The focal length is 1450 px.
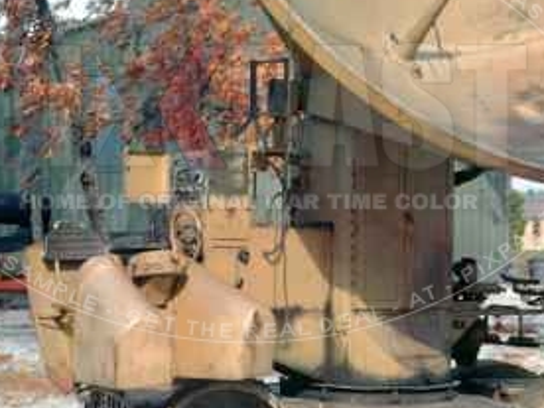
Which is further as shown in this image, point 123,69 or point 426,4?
point 123,69

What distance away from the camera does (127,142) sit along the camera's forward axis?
1813 centimetres

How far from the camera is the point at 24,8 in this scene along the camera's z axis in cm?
1780

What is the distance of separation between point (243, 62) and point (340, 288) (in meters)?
7.46

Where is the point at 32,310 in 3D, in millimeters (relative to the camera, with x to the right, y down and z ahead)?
(-1645, 731, 9956)

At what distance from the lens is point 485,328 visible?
1070cm

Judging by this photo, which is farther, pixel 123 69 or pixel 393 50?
pixel 123 69

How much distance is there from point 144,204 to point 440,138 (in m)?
2.95

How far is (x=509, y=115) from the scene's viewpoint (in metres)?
8.91

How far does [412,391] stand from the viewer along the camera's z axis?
9721 mm

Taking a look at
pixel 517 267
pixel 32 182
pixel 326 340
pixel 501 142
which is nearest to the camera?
pixel 501 142

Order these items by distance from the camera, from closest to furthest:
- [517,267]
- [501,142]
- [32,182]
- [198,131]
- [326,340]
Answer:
[501,142]
[326,340]
[198,131]
[32,182]
[517,267]

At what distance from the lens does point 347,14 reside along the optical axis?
929cm

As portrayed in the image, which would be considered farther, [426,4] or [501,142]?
[426,4]

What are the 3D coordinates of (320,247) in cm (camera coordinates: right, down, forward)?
(32, 29, 972)

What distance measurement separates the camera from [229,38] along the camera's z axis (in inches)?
661

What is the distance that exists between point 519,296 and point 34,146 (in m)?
14.6

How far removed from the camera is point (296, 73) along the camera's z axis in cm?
990

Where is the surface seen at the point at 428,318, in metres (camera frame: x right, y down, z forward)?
(1.05, 0.77, 9.83)

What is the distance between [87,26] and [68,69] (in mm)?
772

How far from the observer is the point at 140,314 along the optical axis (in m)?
8.68

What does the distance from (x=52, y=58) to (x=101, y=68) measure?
84 cm

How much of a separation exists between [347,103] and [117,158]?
2015cm
